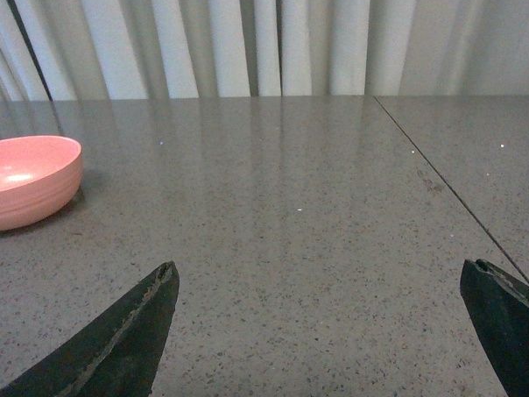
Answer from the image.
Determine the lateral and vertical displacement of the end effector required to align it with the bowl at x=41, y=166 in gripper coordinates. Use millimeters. You'd move 278 mm to the left and 102 mm down.
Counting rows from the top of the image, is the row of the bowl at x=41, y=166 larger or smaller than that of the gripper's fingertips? The row number is smaller for the bowl at x=41, y=166.
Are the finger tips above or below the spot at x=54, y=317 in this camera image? The finger tips appear above the spot at x=54, y=317 in the camera image.
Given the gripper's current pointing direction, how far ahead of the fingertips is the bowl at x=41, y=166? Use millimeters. 273 mm along the approach axis.
